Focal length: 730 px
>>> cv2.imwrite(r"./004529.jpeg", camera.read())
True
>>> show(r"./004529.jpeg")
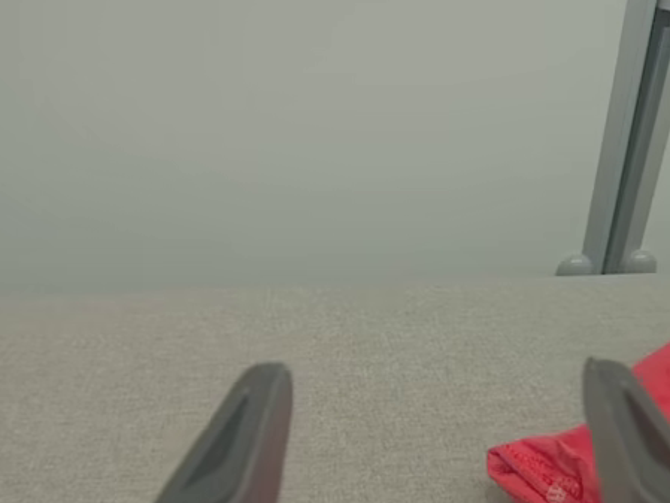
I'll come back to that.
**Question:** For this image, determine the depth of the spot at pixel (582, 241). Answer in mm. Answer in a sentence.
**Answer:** The camera's distance to the spot at pixel (582, 241) comes out to 756 millimetres.

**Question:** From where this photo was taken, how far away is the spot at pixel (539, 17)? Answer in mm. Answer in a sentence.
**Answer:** The camera is separated from the spot at pixel (539, 17) by 656 millimetres.

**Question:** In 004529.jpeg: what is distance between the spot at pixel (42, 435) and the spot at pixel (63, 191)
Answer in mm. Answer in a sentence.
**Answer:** The distance from the spot at pixel (42, 435) to the spot at pixel (63, 191) is 406 millimetres.

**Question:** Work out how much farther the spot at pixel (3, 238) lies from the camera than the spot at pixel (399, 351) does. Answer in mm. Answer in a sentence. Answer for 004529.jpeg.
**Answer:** The spot at pixel (3, 238) is farther from the camera than the spot at pixel (399, 351) by 332 millimetres.

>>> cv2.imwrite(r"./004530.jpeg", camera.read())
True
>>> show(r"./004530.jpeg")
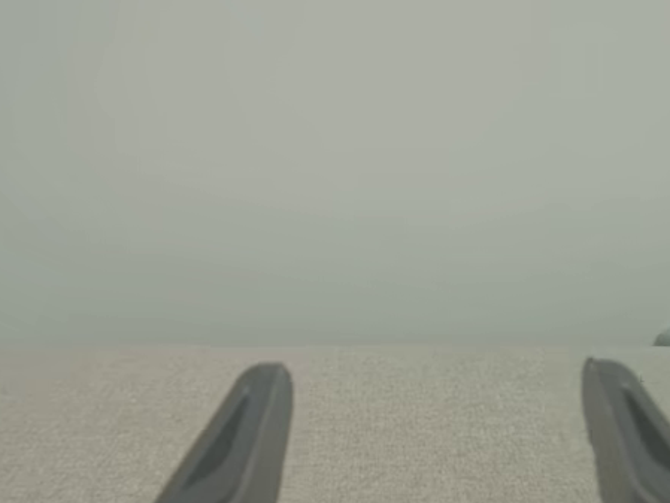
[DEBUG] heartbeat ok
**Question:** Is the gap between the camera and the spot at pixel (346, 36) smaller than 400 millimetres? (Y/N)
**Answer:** N

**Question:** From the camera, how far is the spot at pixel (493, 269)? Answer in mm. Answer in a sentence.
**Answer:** From the lens, the spot at pixel (493, 269) is about 715 millimetres away.

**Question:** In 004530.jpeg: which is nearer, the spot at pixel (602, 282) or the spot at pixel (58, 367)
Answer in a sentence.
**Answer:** Comparing the spot at pixel (602, 282) with the spot at pixel (58, 367), the nearer to the camera is the spot at pixel (58, 367).

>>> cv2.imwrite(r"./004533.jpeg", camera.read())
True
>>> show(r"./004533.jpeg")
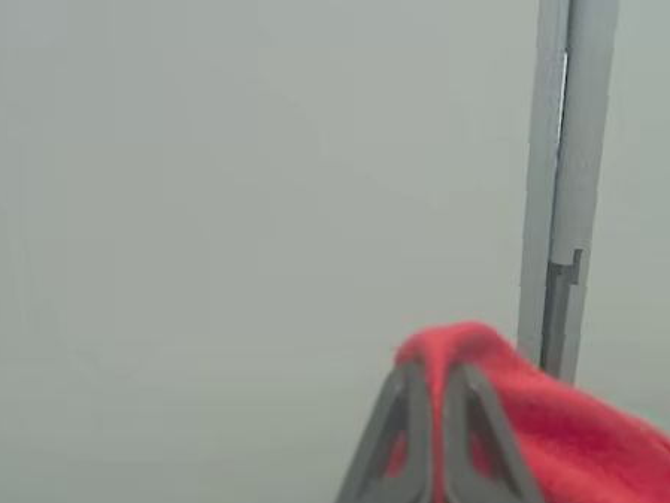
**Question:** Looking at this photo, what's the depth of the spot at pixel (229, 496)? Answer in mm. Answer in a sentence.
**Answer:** Along the camera's viewing axis, the spot at pixel (229, 496) is 643 millimetres out.

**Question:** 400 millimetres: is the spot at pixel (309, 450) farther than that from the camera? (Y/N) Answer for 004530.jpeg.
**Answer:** N

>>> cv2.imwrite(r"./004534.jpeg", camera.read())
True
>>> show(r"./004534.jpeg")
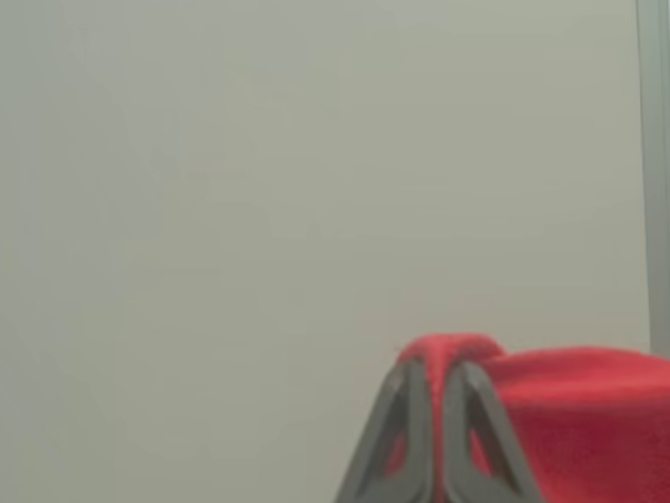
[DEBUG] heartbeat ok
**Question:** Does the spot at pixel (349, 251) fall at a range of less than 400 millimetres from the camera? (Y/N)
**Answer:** N

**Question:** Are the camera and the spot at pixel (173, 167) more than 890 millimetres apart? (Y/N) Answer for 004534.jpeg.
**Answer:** N

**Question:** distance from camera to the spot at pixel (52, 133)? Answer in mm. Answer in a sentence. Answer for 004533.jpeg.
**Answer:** The camera's distance to the spot at pixel (52, 133) comes out to 556 millimetres.

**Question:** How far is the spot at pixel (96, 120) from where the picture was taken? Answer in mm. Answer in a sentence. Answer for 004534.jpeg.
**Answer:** Measured from the camera, the spot at pixel (96, 120) is 459 millimetres away.

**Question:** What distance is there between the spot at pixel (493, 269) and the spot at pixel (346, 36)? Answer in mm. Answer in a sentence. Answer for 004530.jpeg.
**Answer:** The estimated distance from the spot at pixel (346, 36) to the spot at pixel (493, 269) is 254 millimetres.

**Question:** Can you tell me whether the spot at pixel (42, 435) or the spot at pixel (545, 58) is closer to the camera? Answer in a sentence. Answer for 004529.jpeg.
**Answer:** For the spot at pixel (42, 435) versus the spot at pixel (545, 58), closer to the camera is the spot at pixel (42, 435).

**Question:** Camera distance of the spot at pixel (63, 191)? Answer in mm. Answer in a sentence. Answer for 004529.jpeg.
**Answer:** The distance between the lens and the spot at pixel (63, 191) is 692 millimetres.

